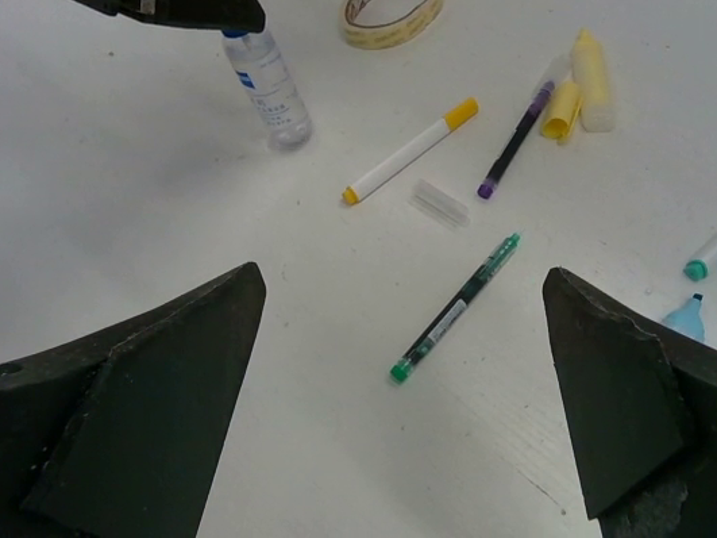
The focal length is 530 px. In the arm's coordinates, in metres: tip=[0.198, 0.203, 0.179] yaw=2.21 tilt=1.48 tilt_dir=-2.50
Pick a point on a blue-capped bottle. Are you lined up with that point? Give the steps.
Blue-capped bottle: pixel (254, 57)
Spot straight below the gripper: (445, 421)
Gap right in the image ≈ -0.108 m
Gap up in the image ≈ 0.196 m
Image right, in the arm's axes = (cos(yaw), sin(yaw)) = (cos(2.21), sin(2.21)) = (-0.597, 0.803)
Image up, in the arm's axes = (-sin(yaw), cos(yaw)) = (-0.803, -0.597)
Move = gap right * image right + gap up * image up = -0.108 * (-0.597, 0.803) + 0.196 * (-0.803, -0.597) = (-0.093, -0.204) m
Target = tip + move = (0.198, 0.203) + (-0.093, -0.204) = (0.105, -0.001) m
Distance to move = sqrt((-0.093)^2 + (-0.204)^2) = 0.224 m
Lined up (within 0.02 m)? 0.224 >= 0.02, so no
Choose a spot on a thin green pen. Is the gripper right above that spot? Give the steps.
Thin green pen: pixel (497, 260)
Spot straight below the gripper: (445, 421)
Gap right in the image ≈ 0.035 m
Gap up in the image ≈ 0.092 m
Image right, in the arm's axes = (cos(yaw), sin(yaw)) = (cos(2.21), sin(2.21)) = (-0.597, 0.803)
Image up, in the arm's axes = (-sin(yaw), cos(yaw)) = (-0.803, -0.597)
Move = gap right * image right + gap up * image up = 0.035 * (-0.597, 0.803) + 0.092 * (-0.803, -0.597) = (-0.095, -0.027) m
Target = tip + move = (0.198, 0.203) + (-0.095, -0.027) = (0.103, 0.176) m
Distance to move = sqrt((-0.095)^2 + (-0.027)^2) = 0.099 m
Lined up (within 0.02 m)? 0.099 >= 0.02, so no
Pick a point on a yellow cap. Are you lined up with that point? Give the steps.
Yellow cap: pixel (467, 108)
Spot straight below the gripper: (445, 421)
Gap right in the image ≈ 0.023 m
Gap up in the image ≈ 0.219 m
Image right, in the arm's axes = (cos(yaw), sin(yaw)) = (cos(2.21), sin(2.21)) = (-0.597, 0.803)
Image up, in the arm's axes = (-sin(yaw), cos(yaw)) = (-0.803, -0.597)
Move = gap right * image right + gap up * image up = 0.023 * (-0.597, 0.803) + 0.219 * (-0.803, -0.597) = (-0.190, -0.112) m
Target = tip + move = (0.198, 0.203) + (-0.190, -0.112) = (0.008, 0.091) m
Distance to move = sqrt((-0.190)^2 + (-0.112)^2) = 0.221 m
Lined up (within 0.02 m)? 0.221 >= 0.02, so no
